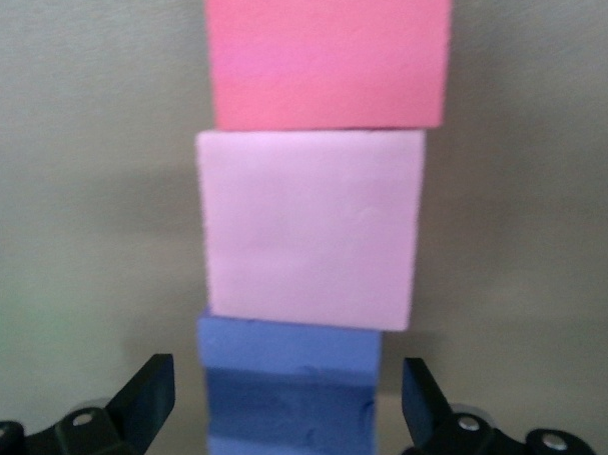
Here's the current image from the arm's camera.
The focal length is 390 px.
Is the purple-blue block at (290, 401) more than 30 centimeters from where the picture was taken? -> No
Is the pink block at (311, 226) more than 30 centimeters from where the picture was taken? -> No
Is the surface at (322, 340) more than 8.3 centimeters from where the picture was taken? -> Yes
